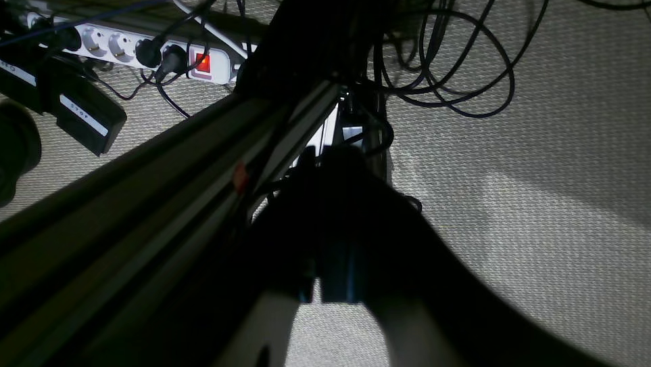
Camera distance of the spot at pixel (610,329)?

Approximately 48 cm.

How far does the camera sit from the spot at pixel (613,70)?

Approximately 34 cm.

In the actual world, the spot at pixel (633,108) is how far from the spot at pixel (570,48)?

Approximately 9 cm.

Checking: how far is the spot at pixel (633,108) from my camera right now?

Approximately 35 cm.

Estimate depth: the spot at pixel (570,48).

Approximately 34 cm.

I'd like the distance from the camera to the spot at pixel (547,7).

Approximately 33 cm.

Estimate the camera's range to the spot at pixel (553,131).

Approximately 37 cm.

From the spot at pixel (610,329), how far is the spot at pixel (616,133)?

Approximately 29 cm.

